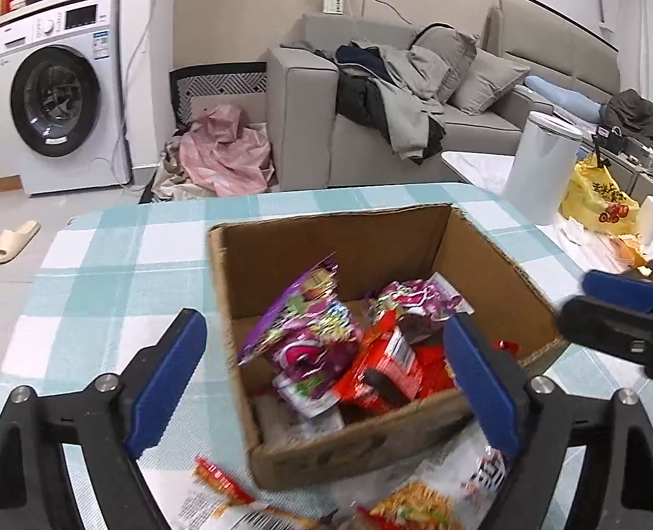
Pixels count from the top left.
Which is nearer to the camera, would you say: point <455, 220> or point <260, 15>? point <455, 220>
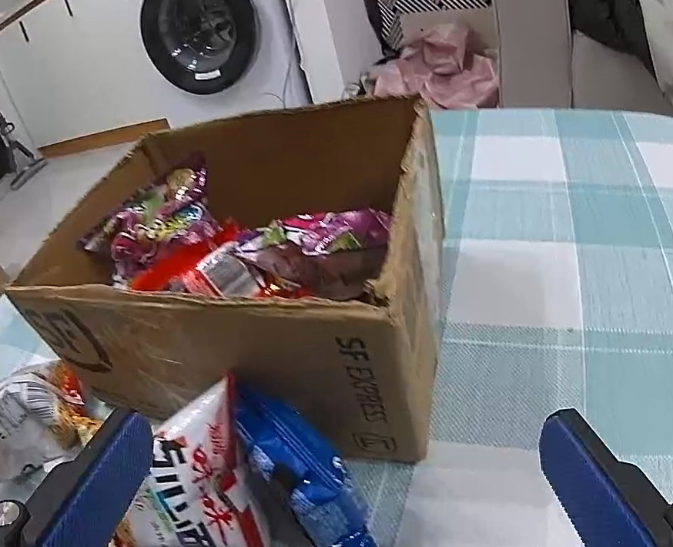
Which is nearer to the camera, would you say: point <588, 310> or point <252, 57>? point <588, 310>
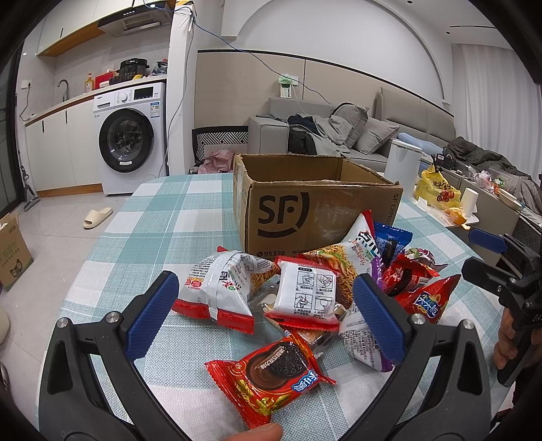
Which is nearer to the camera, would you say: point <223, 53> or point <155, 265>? point <155, 265>
